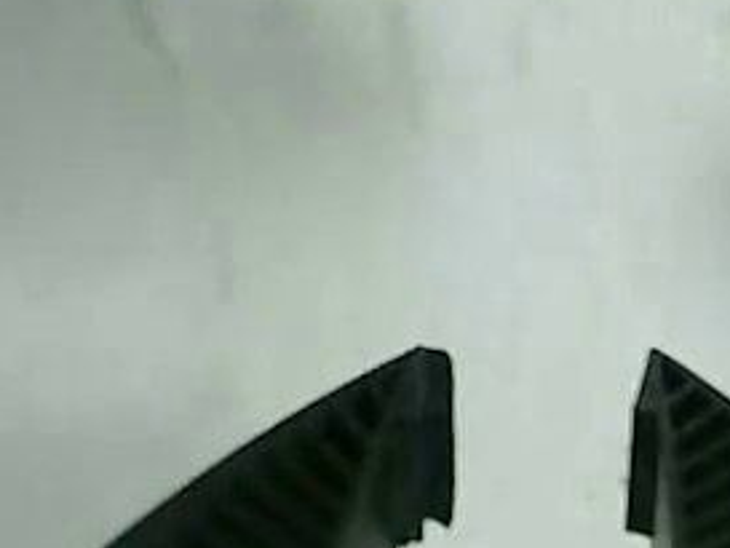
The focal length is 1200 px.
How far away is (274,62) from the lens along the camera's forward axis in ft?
0.583

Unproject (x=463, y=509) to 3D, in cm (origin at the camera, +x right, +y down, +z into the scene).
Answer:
(1.5, 3.5, 18.1)

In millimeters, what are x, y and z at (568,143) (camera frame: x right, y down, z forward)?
(31, -20, 179)

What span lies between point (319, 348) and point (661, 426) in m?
0.073

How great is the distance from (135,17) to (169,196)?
0.085 ft

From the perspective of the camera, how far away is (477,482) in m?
0.181

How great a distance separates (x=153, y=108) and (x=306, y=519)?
0.087 meters

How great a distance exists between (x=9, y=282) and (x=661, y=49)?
101mm

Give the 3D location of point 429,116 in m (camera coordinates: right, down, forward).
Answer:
(0.009, -0.023, 0.179)

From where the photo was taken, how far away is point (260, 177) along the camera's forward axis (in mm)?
178

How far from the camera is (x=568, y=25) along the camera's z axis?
17.9cm

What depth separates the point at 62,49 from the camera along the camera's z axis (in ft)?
0.579

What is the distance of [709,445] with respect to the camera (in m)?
0.112

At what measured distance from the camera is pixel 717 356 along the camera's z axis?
0.181 meters

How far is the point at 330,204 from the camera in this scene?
0.586 feet

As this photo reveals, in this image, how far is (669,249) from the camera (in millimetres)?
180

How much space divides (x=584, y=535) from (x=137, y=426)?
0.222 feet

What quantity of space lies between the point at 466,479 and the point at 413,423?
0.063 m
